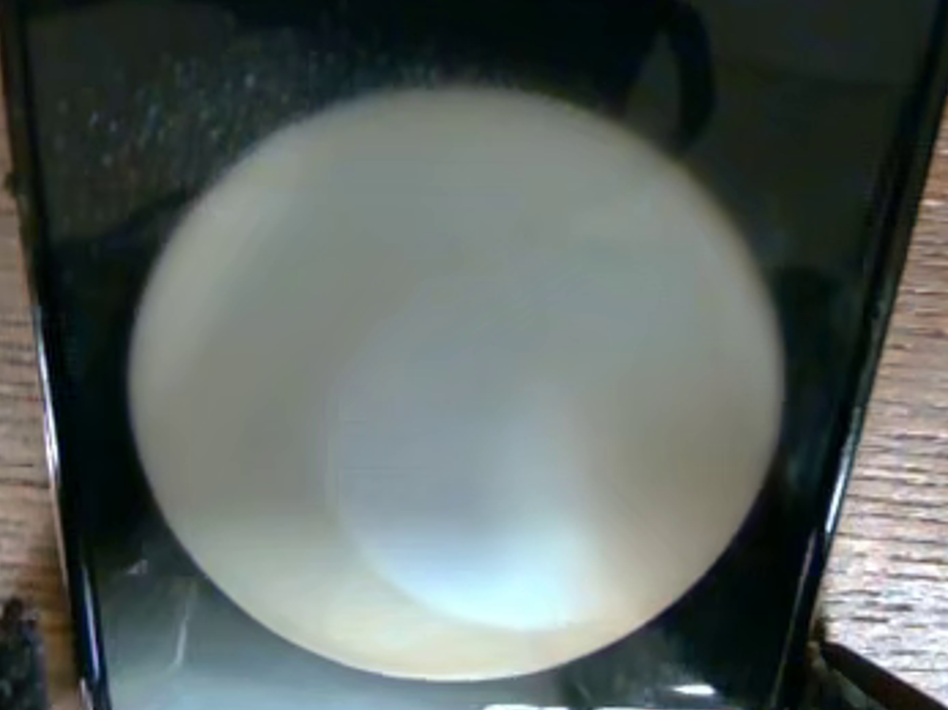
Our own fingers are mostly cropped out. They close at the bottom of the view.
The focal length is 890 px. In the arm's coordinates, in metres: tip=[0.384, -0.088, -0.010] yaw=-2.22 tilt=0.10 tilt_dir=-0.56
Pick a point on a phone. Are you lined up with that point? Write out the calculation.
Phone: at (719, 9)
Going straight down, the gripper lands at: (418, 684)
Offset right in the image ≈ 0.024 m
Offset up in the image ≈ 0.067 m
Image right, in the arm's axes = (cos(yaw), sin(yaw)) = (cos(-2.22), sin(-2.22)) = (-0.605, -0.797)
Image up, in the arm's axes = (-sin(yaw), cos(yaw)) = (0.797, -0.605)
Move = offset right × image right + offset up × image up = 0.024 × (-0.605, -0.797) + 0.067 × (0.797, -0.605) = (0.039, -0.060) m
Goal = tip + move = (0.384, -0.088) + (0.039, -0.060) = (0.423, -0.148) m
Distance to move = √(0.039² + (-0.060)²) = 0.072 m
Lined up (within 0.02 m)? 0.072 ≥ 0.02, so no
